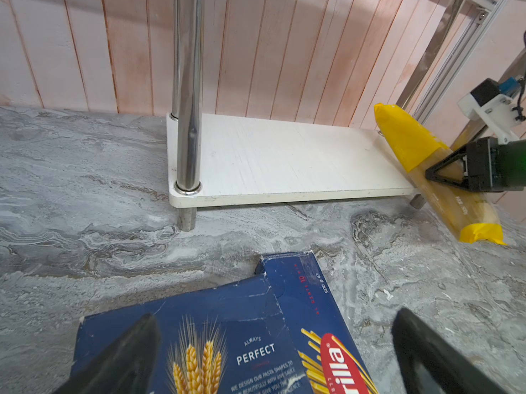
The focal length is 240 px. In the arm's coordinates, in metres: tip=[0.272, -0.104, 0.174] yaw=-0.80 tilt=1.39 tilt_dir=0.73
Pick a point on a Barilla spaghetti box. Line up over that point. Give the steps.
Barilla spaghetti box: at (337, 373)
Where the gripper would land: (242, 392)
Offset right in the picture ~ 0.080 m
Offset up in the picture ~ 0.024 m
Picture right, in the arm's axes = (cos(yaw), sin(yaw)) = (cos(-0.80), sin(-0.80)) = (0.697, -0.717)
Picture up, in the arm's axes = (-sin(yaw), cos(yaw)) = (0.717, 0.697)
Move = offset right * picture right + offset up * picture up = 0.080 * (0.697, -0.717) + 0.024 * (0.717, 0.697) = (0.073, -0.041) m
Target = tip + move = (0.272, -0.104) + (0.073, -0.041) = (0.345, -0.145) m
Length of the move = sqrt(0.073**2 + (-0.041)**2) = 0.084 m
Lined up already (within 0.02 m)? 0.084 >= 0.02, so no
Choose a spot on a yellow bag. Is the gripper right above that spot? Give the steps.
Yellow bag: at (465, 211)
Where the gripper would land: (242, 392)
Offset right in the picture ~ 0.300 m
Offset up in the picture ~ 0.210 m
Picture right, in the arm's axes = (cos(yaw), sin(yaw)) = (cos(-0.80), sin(-0.80)) = (0.697, -0.717)
Picture up, in the arm's axes = (-sin(yaw), cos(yaw)) = (0.717, 0.697)
Move = offset right * picture right + offset up * picture up = 0.300 * (0.697, -0.717) + 0.210 * (0.717, 0.697) = (0.360, -0.069) m
Target = tip + move = (0.272, -0.104) + (0.360, -0.069) = (0.632, -0.173) m
Length of the move = sqrt(0.360**2 + (-0.069)**2) = 0.367 m
Lined up (within 0.02 m)? 0.367 >= 0.02, so no
